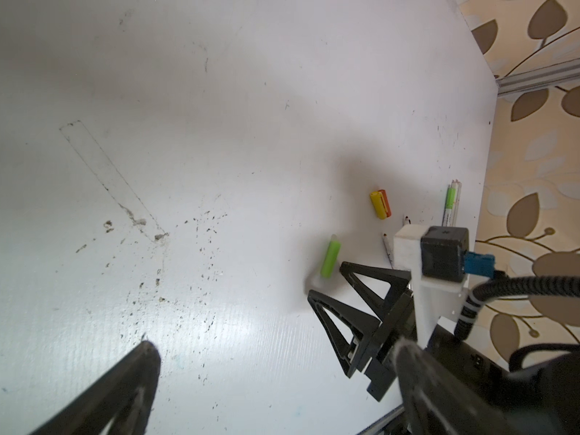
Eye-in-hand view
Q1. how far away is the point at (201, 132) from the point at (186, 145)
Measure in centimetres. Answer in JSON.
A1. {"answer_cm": 1.6}

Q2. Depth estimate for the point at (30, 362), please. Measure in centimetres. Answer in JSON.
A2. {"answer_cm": 13.6}

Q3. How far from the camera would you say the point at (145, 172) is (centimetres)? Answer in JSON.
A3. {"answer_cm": 16.5}

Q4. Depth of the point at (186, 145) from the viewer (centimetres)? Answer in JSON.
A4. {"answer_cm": 18.1}

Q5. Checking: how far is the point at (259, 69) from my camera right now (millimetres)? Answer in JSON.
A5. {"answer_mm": 214}

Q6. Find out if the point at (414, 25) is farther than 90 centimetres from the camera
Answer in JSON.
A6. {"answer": false}

